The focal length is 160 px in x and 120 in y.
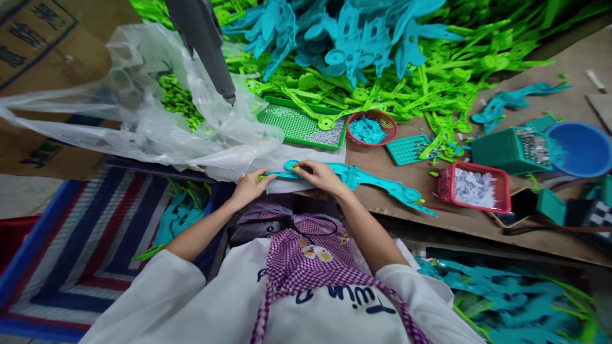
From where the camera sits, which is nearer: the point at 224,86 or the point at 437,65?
the point at 224,86

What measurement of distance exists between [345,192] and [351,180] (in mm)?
93

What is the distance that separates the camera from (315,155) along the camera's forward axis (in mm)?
455

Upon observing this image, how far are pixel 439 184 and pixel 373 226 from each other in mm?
287

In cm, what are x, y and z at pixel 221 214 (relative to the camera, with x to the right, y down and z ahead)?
(-17.1, 11.4, 30.6)

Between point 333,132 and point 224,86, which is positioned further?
point 333,132

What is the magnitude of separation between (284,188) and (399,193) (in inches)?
11.78

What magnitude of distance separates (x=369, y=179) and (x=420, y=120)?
1.010 ft

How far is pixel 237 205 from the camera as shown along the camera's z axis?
1.065 feet

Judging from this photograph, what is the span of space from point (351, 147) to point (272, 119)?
0.803ft

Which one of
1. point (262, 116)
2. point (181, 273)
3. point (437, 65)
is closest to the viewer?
point (181, 273)

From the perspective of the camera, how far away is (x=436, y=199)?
479 millimetres

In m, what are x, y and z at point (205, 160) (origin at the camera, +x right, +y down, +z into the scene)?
(-0.178, -0.027, 0.266)

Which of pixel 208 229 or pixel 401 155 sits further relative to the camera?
pixel 401 155

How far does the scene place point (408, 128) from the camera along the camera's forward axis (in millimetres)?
531

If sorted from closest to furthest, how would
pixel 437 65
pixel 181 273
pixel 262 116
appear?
pixel 181 273 < pixel 262 116 < pixel 437 65

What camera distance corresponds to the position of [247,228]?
0.446 m

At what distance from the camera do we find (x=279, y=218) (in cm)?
48.4

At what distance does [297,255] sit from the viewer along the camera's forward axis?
0.273 m

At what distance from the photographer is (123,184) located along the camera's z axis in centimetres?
76.7

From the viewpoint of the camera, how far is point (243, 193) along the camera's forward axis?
1.093 feet

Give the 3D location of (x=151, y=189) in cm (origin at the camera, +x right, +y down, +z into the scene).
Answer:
(-104.6, 15.3, 96.7)

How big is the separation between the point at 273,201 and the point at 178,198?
0.776 m
